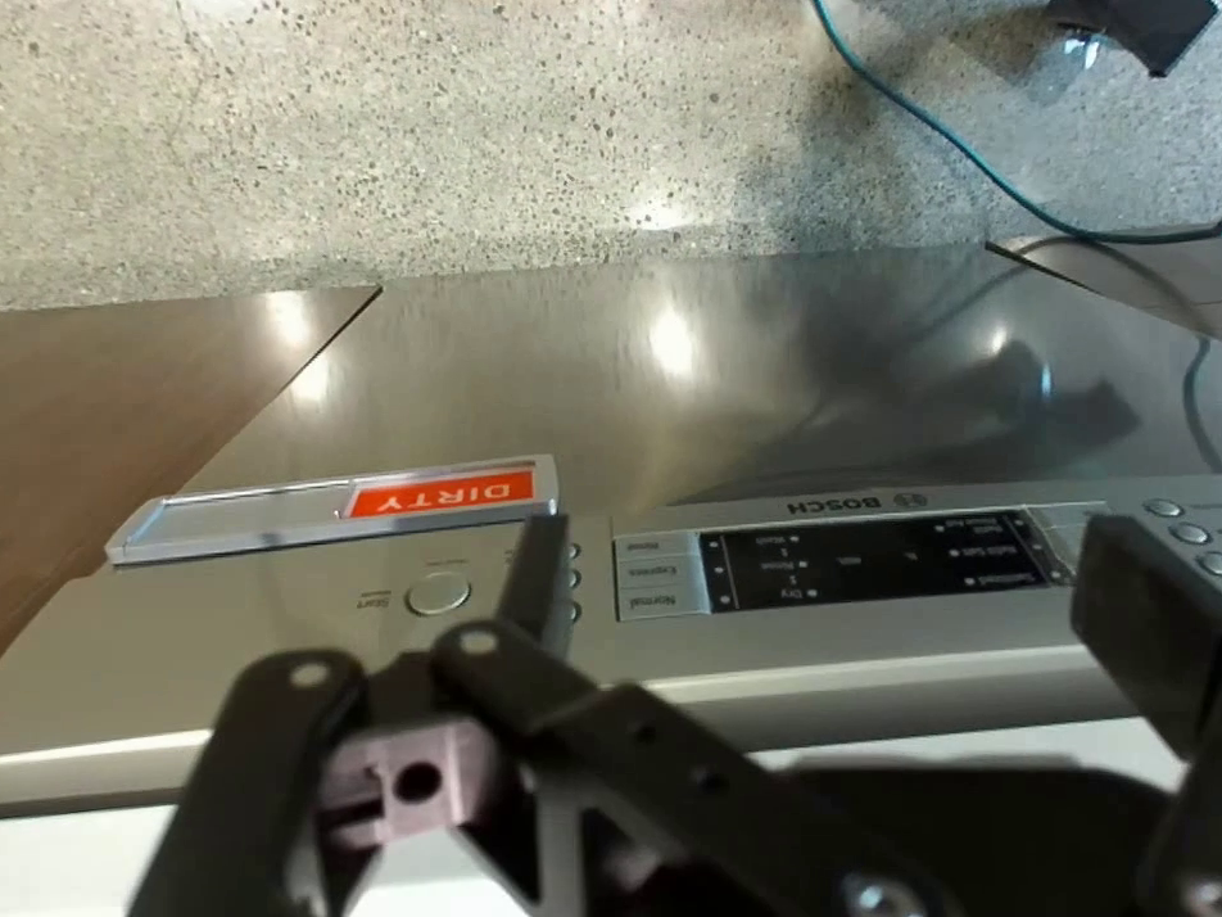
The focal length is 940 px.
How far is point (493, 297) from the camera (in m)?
0.855
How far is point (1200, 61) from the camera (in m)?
0.981
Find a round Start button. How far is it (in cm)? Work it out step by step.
Pixel: (438, 595)
Opposite edges: (406, 605), (468, 581)
Span in the image = √((468 - 406)² + (605 - 581)²) = 66 px
Physical span ≈ 2.2 cm
Distance = focal length × physical span / span in the image = 940 × 2.2 / 66 = 31.3 cm
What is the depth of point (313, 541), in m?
0.372
